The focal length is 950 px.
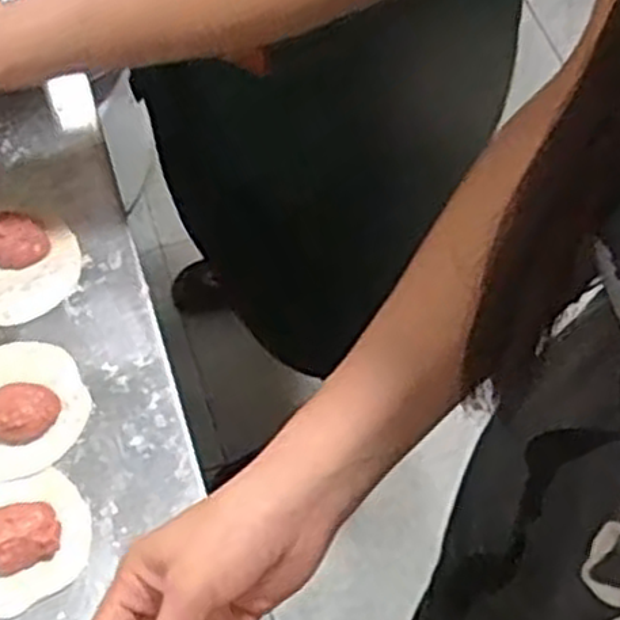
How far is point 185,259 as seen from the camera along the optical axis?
152.6cm

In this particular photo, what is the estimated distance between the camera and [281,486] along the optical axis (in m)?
0.400

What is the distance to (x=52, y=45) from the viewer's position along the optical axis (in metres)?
0.473

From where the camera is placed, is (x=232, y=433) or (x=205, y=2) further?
(x=232, y=433)

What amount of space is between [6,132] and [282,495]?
35.1 cm

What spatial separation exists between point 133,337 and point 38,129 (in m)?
0.174

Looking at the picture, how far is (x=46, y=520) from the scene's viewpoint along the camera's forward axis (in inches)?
18.68

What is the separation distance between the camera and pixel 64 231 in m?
0.585

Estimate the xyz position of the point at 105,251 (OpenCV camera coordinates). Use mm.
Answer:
(-125, -35, 577)

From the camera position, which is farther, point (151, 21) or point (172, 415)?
point (172, 415)

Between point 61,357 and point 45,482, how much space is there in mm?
77

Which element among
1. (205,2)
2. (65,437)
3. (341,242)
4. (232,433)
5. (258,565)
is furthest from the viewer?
(232,433)

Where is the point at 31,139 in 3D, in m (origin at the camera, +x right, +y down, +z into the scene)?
(-0.183, -0.112, 0.624)

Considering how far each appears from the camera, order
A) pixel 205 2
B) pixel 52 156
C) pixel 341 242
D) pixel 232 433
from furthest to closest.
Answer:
1. pixel 232 433
2. pixel 341 242
3. pixel 52 156
4. pixel 205 2

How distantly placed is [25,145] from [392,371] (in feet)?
1.107

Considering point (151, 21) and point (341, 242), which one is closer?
point (151, 21)

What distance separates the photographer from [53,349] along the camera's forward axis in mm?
542

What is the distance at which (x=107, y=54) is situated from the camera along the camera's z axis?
477mm

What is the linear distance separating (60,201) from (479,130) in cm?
37.4

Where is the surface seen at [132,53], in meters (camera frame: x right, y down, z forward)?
(-0.089, -0.128, 0.479)

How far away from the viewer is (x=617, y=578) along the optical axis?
0.421m

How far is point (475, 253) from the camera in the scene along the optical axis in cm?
41.2

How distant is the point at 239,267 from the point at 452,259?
0.413 m
